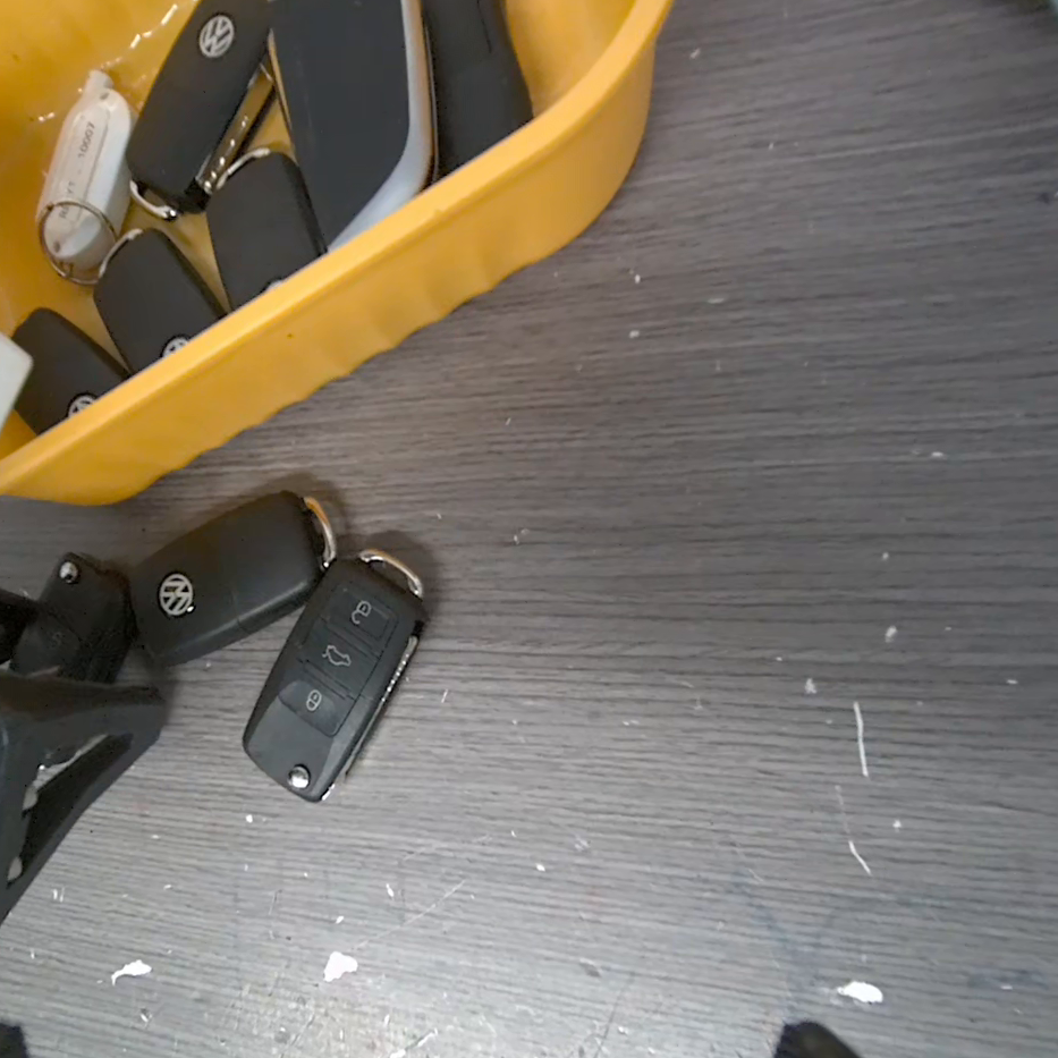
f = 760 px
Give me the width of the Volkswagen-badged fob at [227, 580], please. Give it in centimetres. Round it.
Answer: 4 centimetres
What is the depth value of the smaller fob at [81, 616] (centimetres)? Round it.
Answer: 24 centimetres
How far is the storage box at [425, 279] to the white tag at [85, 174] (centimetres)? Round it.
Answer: 14 centimetres
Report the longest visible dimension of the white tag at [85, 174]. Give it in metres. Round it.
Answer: 0.06 metres
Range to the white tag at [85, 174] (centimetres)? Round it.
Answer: 25 centimetres
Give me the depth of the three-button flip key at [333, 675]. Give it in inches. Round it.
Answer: 8 inches
